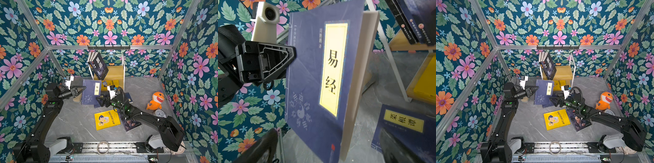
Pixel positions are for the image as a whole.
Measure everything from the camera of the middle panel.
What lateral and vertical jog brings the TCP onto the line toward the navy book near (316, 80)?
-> left by 12 millimetres, up by 17 millimetres
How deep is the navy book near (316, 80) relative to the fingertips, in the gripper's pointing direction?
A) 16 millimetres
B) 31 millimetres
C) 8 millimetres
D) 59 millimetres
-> D
